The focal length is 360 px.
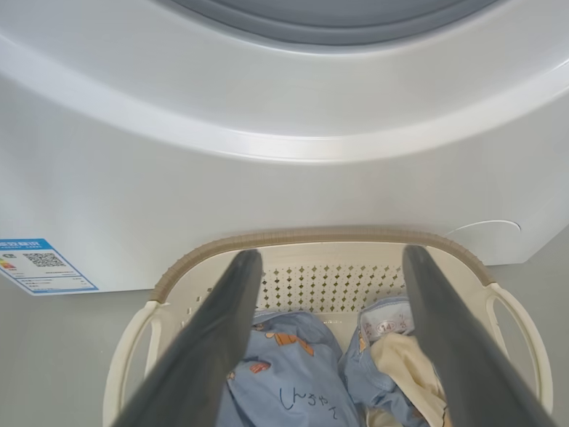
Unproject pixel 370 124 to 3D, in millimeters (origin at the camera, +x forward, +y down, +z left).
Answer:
(246, -62, -60)

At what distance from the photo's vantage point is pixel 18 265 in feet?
1.149

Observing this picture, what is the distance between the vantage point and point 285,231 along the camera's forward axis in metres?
0.326

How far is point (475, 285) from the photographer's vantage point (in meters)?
0.297

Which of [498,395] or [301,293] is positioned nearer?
[498,395]

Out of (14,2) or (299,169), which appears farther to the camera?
(299,169)

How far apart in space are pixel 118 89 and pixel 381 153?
17.2 centimetres

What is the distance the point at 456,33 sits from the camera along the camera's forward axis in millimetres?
192

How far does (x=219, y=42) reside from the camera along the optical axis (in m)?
0.198

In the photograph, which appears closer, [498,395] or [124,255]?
[498,395]

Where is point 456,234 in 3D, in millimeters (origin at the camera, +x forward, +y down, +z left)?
(353, 23, -177)

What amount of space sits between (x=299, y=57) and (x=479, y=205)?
21.7cm

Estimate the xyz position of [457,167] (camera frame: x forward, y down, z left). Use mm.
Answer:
(265, -35, -135)

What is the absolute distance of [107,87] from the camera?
217 mm

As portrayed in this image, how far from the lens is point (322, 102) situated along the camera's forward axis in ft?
0.761

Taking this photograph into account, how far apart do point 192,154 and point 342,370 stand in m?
0.237

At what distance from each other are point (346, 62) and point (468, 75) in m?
0.082

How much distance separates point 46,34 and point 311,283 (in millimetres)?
279

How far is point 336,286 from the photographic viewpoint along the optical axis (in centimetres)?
37.0

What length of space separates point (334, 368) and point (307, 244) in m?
0.118

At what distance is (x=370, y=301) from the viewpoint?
1.265 ft

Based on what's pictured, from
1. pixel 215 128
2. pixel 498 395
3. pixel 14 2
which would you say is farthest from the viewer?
pixel 215 128

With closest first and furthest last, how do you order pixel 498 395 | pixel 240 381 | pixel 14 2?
pixel 498 395, pixel 14 2, pixel 240 381
